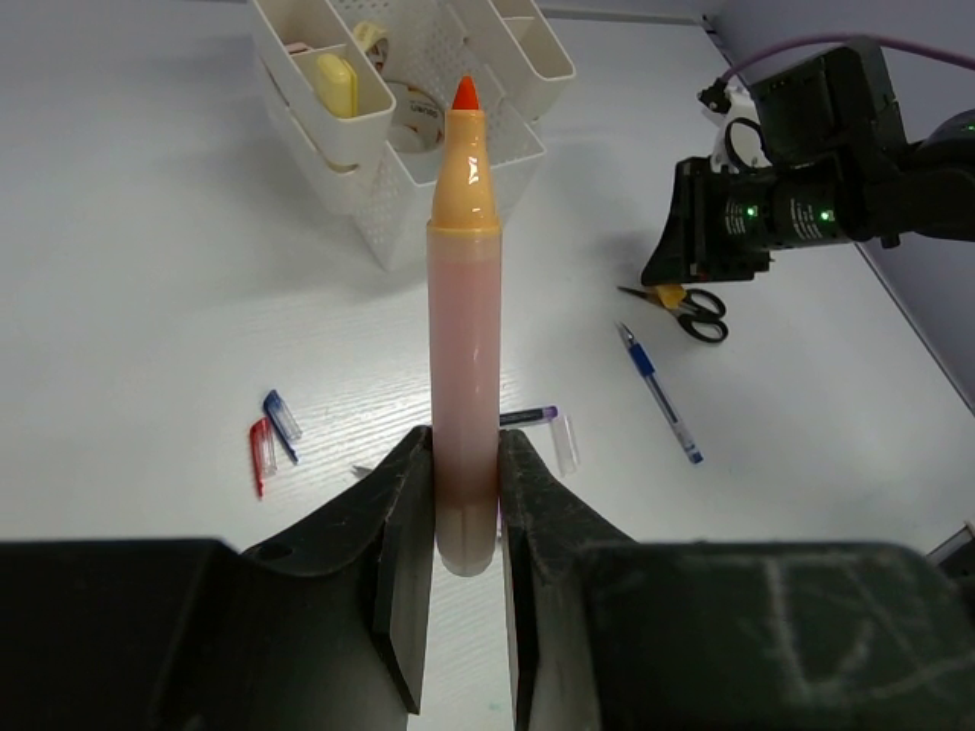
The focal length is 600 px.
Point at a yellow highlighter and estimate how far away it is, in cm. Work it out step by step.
Location: (337, 82)
Opposite edges: (316, 86), (357, 86)
Span in the image = 357 - 316 = 41 px
True span ~ 2.4 cm
Distance from the camera = focal length * true span / span in the image = 600 * 2.4 / 41 = 35.1 cm
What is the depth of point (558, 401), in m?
0.473
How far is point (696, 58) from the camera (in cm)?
79.2
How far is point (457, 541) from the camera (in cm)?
13.0
